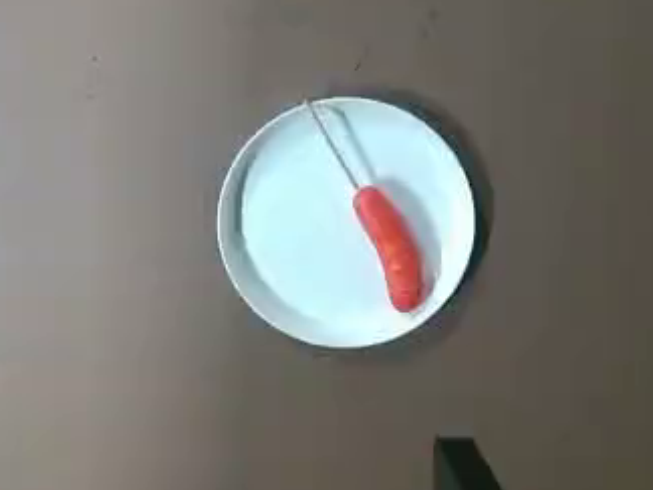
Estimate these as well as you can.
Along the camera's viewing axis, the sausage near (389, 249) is 558 mm out.
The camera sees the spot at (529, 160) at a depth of 570 mm.
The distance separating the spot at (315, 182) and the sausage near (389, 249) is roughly 72 mm.
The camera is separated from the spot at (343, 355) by 607 mm.
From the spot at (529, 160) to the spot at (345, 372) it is 208 mm.
